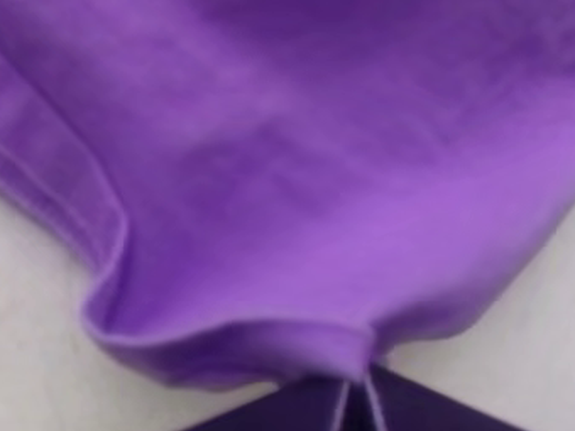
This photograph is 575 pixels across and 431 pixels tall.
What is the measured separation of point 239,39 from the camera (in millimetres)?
110

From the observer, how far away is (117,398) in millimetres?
121

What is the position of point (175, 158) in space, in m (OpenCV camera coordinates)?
(-0.022, -0.011, 0.111)

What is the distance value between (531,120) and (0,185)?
0.13 m

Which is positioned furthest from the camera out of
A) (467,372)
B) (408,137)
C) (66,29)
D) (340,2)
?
(467,372)

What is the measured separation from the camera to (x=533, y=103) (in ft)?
0.49

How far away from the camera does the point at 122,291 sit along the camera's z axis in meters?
0.11

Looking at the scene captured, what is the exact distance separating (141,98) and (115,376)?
5.9 centimetres

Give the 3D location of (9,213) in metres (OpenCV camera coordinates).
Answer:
(-0.054, -0.001, 0.104)

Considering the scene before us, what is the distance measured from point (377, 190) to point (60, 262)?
0.07m

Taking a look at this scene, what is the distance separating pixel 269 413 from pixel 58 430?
65 millimetres

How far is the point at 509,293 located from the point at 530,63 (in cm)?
7.0

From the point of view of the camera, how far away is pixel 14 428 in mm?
111

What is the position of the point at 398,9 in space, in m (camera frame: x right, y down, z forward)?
(0.024, -0.046, 0.123)

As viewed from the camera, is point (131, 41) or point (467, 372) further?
point (467, 372)

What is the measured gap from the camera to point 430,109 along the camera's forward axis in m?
0.14

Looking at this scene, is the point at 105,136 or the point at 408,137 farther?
the point at 408,137

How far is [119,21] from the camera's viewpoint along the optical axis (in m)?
0.10

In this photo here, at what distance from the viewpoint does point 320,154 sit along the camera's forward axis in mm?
126

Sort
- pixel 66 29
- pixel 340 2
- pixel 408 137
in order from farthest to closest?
pixel 408 137, pixel 340 2, pixel 66 29

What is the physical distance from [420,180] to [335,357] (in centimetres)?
5.6

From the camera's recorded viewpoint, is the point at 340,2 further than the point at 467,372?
No

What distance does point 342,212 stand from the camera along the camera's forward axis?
129 millimetres
